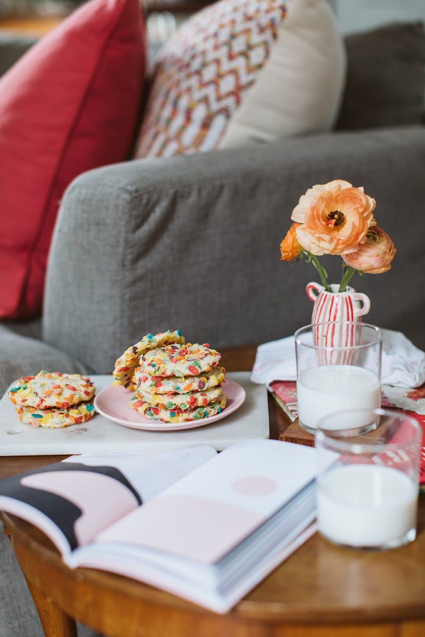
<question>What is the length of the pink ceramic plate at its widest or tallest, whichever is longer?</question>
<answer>14.4cm.</answer>
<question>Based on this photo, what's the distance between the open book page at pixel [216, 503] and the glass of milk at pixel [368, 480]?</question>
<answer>11.8cm.</answer>
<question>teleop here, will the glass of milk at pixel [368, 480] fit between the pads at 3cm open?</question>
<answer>No.</answer>
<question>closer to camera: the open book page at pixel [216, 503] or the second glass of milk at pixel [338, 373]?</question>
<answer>The open book page.</answer>
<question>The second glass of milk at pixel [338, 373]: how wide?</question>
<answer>7.5cm.</answer>
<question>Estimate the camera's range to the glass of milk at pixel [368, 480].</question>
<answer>81.3cm.</answer>
